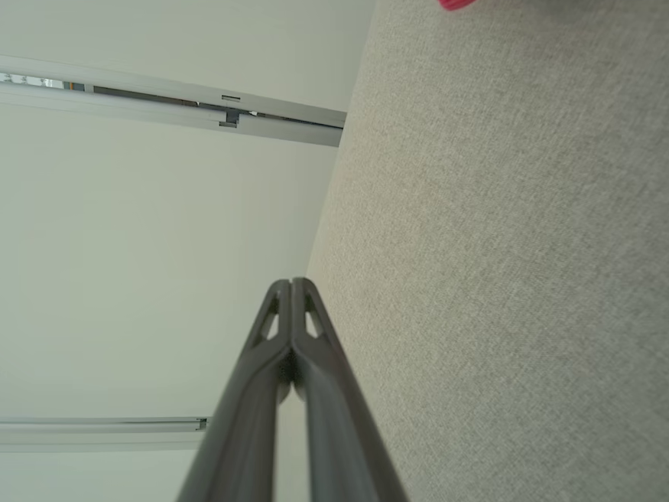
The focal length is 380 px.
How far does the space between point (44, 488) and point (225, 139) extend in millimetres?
1152

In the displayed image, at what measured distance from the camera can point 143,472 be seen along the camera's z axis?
44.04 inches

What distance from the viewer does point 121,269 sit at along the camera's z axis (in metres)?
0.863

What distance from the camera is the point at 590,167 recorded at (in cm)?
16.1

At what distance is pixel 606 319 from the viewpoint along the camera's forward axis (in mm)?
152

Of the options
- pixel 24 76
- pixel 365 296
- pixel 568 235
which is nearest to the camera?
pixel 568 235

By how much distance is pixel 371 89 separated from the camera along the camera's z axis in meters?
0.369

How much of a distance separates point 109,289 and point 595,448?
39.13 inches

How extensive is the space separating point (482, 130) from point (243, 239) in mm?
746

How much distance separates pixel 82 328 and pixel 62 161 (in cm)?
48.3

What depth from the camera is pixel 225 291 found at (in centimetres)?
96.7

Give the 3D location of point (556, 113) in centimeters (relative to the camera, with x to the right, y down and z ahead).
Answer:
(9.4, -5.9, 17.5)

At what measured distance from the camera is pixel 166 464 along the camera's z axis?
1.142 meters

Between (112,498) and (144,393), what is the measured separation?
32.0 cm

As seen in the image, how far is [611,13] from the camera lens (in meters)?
0.156

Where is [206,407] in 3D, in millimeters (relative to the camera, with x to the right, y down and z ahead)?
(-425, 520, 1185)

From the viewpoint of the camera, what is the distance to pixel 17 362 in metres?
0.938

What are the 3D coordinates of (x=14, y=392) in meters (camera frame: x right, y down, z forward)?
(-0.978, 0.436, 0.995)

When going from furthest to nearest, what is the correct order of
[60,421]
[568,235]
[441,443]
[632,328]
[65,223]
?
[60,421], [65,223], [441,443], [568,235], [632,328]

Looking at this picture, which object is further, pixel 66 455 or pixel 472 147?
pixel 66 455

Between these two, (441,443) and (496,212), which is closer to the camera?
(496,212)

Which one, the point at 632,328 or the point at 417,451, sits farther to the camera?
the point at 417,451

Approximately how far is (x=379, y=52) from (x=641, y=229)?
11.29 inches
